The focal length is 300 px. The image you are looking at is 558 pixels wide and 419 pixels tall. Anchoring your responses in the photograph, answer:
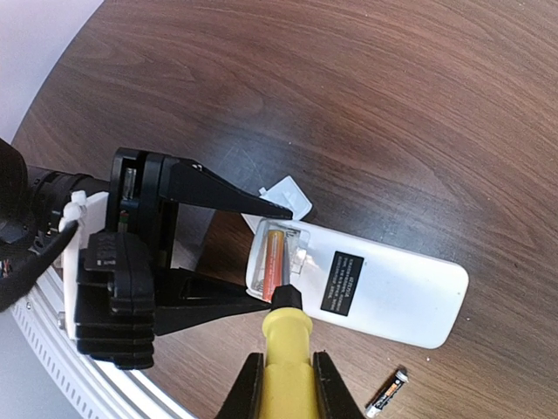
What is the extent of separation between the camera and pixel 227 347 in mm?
217

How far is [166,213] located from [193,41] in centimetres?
22.8

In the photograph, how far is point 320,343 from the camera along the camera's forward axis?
203 mm

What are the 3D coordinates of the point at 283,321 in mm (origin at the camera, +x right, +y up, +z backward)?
(0, -40, -98)

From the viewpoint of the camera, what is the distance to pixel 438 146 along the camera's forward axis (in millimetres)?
212

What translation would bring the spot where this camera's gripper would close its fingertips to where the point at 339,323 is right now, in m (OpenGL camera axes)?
(0.032, -0.014, -0.072)

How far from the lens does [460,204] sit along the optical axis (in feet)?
0.654

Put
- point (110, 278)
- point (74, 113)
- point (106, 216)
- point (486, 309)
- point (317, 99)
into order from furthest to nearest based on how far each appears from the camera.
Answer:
point (74, 113), point (317, 99), point (486, 309), point (106, 216), point (110, 278)

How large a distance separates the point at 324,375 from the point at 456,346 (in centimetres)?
16.9

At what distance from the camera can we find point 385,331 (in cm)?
15.5

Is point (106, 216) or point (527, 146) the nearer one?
point (106, 216)

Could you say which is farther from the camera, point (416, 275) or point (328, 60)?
point (328, 60)

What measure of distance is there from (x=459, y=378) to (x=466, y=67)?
268 millimetres

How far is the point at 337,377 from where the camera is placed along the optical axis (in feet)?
0.238

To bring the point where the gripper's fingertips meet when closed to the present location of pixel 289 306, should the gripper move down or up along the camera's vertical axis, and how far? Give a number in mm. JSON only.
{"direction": "up", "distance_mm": 18}

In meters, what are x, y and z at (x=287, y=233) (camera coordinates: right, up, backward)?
(0.002, -0.015, -0.175)

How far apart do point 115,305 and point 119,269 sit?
12 mm

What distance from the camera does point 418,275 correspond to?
5.91 inches

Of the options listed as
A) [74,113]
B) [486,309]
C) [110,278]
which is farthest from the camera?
[74,113]

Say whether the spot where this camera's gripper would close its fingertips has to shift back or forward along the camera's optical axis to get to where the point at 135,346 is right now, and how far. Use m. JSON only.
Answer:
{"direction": "back", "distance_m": 0.021}

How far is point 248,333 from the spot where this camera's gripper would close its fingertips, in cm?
13.4

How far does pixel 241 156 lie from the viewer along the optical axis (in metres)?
0.247

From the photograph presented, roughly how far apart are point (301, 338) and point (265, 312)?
13.1 cm

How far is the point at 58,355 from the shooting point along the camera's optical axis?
25.2 cm

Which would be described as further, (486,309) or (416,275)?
(486,309)

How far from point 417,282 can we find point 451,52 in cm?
22.0

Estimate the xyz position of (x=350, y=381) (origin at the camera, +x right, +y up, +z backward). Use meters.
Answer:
(0.050, -0.129, -0.192)
